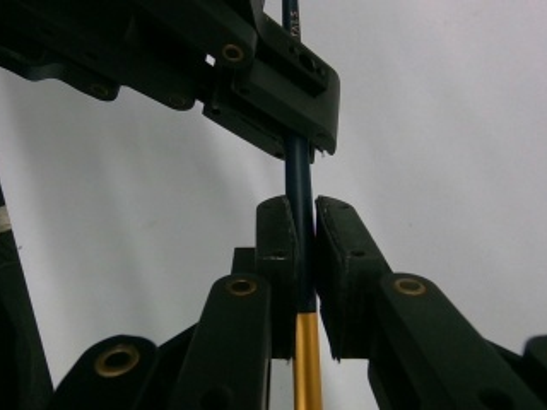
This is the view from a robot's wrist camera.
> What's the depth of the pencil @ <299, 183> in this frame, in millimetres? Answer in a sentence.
Measured from the camera, the pencil @ <299, 183> is 93 millimetres away.
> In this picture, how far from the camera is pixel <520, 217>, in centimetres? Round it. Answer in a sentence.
The range from the camera to pixel <520, 217> is 19 centimetres.
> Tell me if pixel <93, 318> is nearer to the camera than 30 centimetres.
yes
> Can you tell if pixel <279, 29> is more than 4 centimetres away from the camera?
yes
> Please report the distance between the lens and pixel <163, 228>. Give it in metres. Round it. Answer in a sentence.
The camera sees pixel <163, 228> at a depth of 0.19 metres.
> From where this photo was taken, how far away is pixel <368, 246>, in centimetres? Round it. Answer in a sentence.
The distance between the lens and pixel <368, 246> is 8 centimetres.
